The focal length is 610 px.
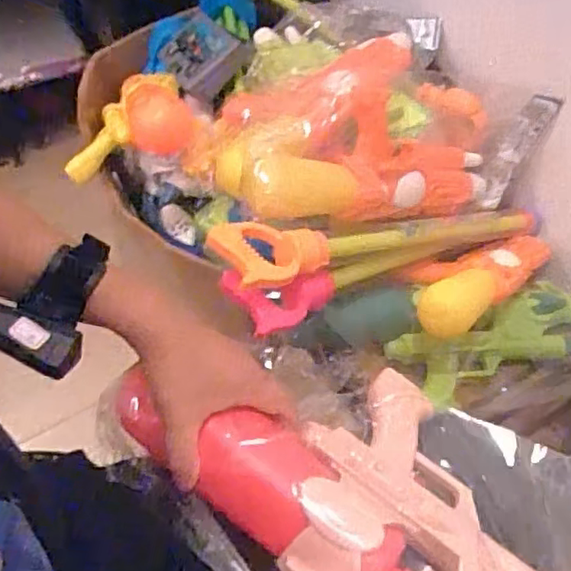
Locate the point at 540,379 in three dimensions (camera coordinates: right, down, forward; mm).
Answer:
(369, 134, 854)

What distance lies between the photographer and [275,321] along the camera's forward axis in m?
0.697

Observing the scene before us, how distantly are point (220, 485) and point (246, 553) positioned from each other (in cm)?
5.3

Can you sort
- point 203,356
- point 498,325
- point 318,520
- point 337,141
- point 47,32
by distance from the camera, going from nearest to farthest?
1. point 318,520
2. point 203,356
3. point 337,141
4. point 498,325
5. point 47,32

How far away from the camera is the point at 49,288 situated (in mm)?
484

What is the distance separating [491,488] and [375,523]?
155mm

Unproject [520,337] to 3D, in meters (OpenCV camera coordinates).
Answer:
(0.341, 0.075, 0.855)

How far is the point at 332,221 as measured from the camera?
0.735 m

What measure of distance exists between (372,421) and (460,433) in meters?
0.090

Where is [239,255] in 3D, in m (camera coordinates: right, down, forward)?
(-0.046, -0.034, 0.673)

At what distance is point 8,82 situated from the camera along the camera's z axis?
1403 millimetres

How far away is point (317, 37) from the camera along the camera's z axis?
38.54 inches

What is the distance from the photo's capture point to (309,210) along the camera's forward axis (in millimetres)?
724

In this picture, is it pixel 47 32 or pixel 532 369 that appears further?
pixel 47 32

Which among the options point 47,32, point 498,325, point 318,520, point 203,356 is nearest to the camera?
point 318,520

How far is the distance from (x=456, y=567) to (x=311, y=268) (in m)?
0.342

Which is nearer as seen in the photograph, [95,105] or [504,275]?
[504,275]

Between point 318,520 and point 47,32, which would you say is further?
point 47,32

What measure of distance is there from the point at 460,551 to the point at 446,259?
489 mm

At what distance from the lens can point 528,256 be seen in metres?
0.911

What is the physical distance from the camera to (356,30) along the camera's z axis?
964 millimetres

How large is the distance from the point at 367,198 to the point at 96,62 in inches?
35.57

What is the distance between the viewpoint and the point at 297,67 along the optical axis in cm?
86.5
